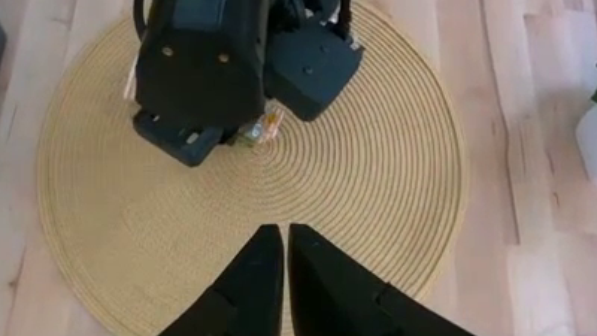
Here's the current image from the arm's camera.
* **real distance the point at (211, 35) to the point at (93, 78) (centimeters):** 27
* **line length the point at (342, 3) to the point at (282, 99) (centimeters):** 7
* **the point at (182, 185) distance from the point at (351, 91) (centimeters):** 17
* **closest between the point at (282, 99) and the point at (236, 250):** point at (282, 99)
